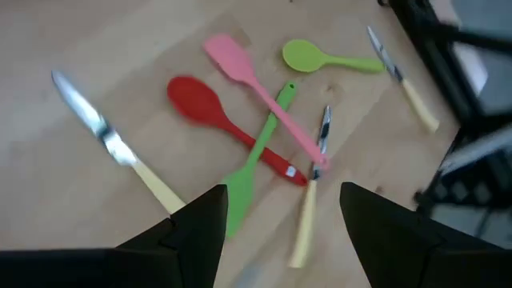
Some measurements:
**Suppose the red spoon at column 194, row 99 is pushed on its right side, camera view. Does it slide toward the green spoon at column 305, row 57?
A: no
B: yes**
A: no

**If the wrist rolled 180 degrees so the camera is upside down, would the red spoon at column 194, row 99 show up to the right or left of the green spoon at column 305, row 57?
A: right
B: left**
A: right

